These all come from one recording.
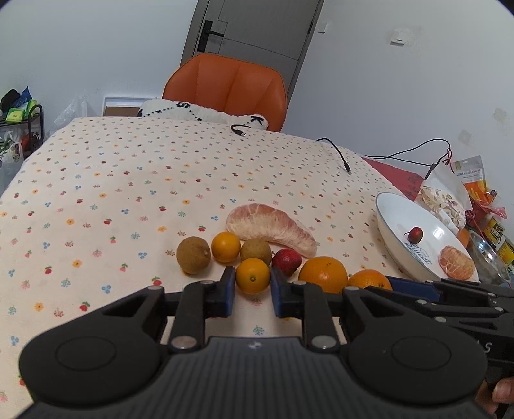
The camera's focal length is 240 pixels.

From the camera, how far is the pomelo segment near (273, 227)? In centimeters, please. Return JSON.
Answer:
{"answer_cm": 22.0}
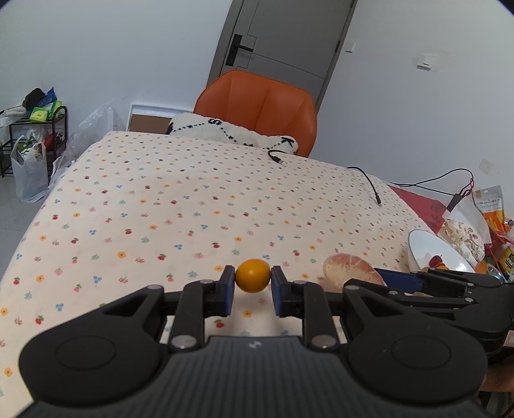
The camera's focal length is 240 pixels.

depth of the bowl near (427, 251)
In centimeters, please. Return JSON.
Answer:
{"answer_cm": 32.3}
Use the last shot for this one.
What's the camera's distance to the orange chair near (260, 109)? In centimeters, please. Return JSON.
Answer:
{"answer_cm": 88.1}
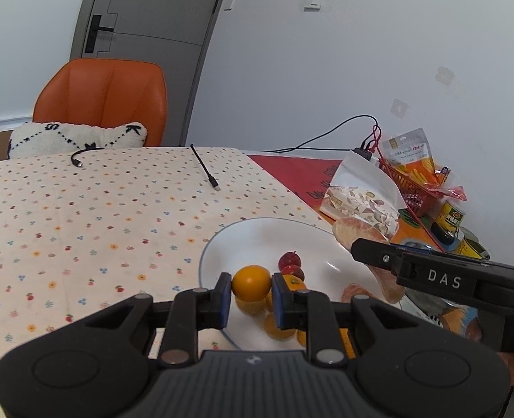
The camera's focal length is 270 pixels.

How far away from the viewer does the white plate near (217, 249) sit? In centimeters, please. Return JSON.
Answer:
{"answer_cm": 23.9}
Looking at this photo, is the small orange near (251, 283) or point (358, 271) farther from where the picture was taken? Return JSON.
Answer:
{"answer": "point (358, 271)"}
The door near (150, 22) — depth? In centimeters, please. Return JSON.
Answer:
{"answer_cm": 118.0}
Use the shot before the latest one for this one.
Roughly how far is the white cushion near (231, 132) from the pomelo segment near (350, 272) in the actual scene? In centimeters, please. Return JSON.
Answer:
{"answer_cm": 71.5}
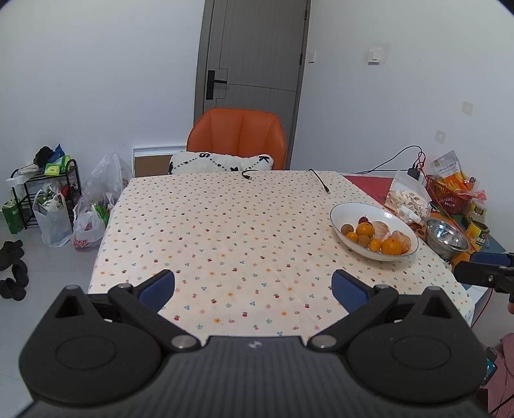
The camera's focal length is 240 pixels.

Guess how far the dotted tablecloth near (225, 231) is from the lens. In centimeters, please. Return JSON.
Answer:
{"answer_cm": 45.0}
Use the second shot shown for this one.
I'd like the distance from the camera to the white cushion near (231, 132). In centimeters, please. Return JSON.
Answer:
{"answer_cm": 80.1}
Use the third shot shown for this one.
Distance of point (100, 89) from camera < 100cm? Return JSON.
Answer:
{"answer": true}
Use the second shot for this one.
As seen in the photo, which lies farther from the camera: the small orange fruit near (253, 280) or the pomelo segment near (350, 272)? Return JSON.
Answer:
{"answer": "pomelo segment"}
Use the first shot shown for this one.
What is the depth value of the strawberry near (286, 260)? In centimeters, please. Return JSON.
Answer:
{"answer_cm": 18.1}
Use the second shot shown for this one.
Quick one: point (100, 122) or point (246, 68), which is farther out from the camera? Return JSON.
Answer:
{"answer": "point (246, 68)"}
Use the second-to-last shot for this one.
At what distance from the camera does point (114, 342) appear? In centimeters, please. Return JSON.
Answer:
{"answer_cm": 5.8}
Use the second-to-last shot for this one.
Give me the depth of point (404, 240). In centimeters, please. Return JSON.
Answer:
{"answer_cm": 34.9}
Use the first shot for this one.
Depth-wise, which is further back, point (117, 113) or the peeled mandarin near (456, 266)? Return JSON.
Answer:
{"answer": "point (117, 113)"}
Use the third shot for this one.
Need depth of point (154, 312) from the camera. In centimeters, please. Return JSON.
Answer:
{"answer_cm": 8.9}
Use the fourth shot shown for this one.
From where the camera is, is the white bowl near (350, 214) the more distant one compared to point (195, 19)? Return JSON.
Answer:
{"answer": false}
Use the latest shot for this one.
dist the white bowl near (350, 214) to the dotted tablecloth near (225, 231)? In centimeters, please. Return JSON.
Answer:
{"answer_cm": 28.5}
